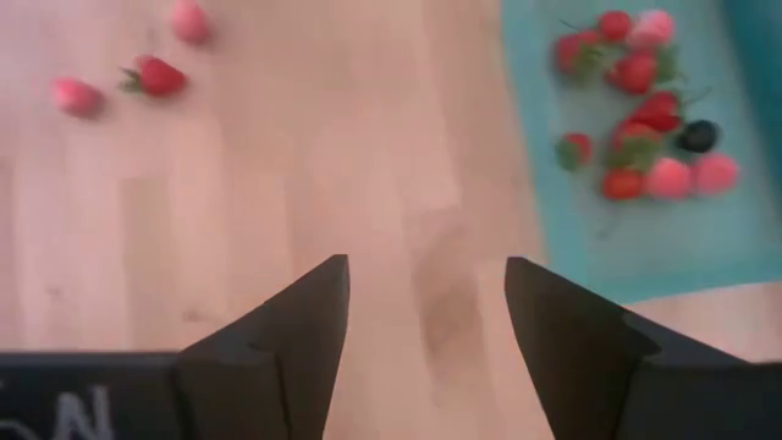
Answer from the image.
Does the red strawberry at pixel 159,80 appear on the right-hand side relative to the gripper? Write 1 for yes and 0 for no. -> 0
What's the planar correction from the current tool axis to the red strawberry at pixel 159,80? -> Left 20.1 centimetres, up 5.0 centimetres.
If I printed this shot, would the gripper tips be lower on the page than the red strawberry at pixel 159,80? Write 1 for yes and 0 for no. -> 1.
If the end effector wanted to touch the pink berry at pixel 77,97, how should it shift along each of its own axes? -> Left 27.1 centimetres, up 3.7 centimetres, forward 24.4 centimetres.
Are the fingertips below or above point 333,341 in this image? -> Above.
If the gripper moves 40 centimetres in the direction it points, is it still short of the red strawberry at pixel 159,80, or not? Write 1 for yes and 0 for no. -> 0
